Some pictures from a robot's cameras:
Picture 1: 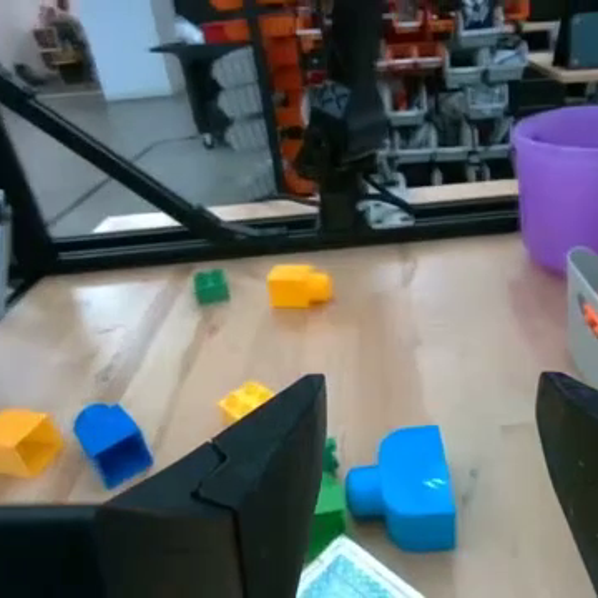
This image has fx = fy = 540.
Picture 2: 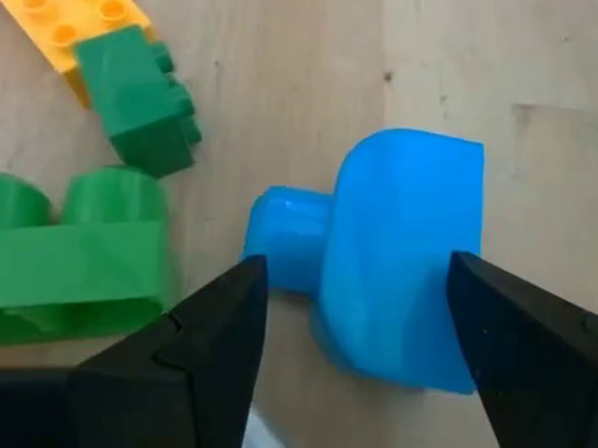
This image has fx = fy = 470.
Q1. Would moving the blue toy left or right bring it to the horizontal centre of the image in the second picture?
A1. left

